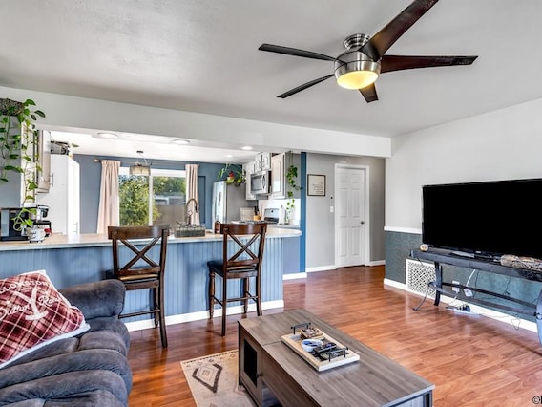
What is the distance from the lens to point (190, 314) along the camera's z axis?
3.23 metres

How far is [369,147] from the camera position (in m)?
4.60

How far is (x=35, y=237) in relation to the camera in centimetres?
266

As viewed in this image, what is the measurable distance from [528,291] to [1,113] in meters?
5.07

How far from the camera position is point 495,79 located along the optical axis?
8.49 feet

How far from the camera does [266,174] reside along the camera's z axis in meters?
5.54

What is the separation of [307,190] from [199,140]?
8.18ft

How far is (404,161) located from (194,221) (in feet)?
15.0

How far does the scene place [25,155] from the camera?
104 inches

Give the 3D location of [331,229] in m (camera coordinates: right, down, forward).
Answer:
(1.12, 0.49, 5.67)

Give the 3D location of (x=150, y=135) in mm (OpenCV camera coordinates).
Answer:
(-1298, -732, 3261)

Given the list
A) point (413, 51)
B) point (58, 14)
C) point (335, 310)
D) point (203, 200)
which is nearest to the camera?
point (58, 14)

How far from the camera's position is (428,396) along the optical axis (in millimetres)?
1343

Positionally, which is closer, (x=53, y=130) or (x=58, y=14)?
(x=58, y=14)

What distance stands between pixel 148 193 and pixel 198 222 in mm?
1293

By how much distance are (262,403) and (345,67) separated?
2043mm

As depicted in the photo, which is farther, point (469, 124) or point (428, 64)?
point (469, 124)

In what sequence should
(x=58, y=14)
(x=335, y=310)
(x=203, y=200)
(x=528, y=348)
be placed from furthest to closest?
(x=203, y=200)
(x=335, y=310)
(x=528, y=348)
(x=58, y=14)

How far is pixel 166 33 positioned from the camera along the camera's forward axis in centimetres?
185

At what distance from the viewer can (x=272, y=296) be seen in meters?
3.66

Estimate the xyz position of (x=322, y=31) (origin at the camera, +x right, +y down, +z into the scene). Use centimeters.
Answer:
(31, -104, 185)

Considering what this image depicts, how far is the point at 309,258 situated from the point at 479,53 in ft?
13.1

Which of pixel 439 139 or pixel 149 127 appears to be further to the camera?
pixel 439 139
